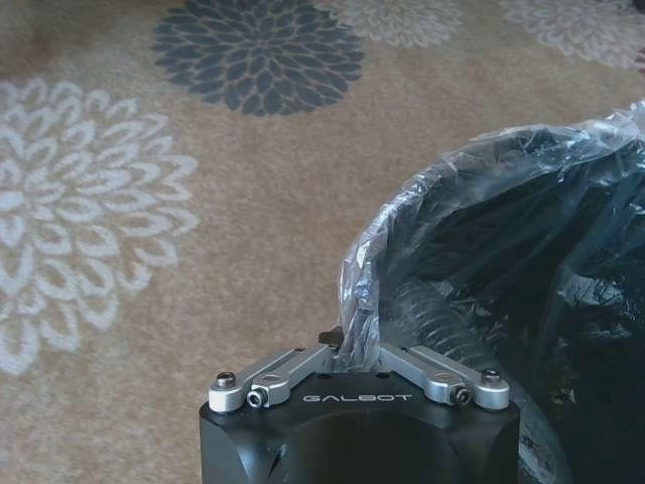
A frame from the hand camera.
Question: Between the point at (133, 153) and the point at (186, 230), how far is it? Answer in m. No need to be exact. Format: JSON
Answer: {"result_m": 0.15}

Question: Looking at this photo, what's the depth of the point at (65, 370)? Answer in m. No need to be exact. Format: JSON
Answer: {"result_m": 0.40}

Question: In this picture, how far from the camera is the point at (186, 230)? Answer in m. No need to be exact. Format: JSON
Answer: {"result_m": 0.51}

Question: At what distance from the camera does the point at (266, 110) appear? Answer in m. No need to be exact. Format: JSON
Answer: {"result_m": 0.64}

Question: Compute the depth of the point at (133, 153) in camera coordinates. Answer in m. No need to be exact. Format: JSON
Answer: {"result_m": 0.55}

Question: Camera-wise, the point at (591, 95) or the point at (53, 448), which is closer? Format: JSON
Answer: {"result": "point at (53, 448)"}

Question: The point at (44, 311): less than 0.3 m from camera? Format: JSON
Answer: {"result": false}

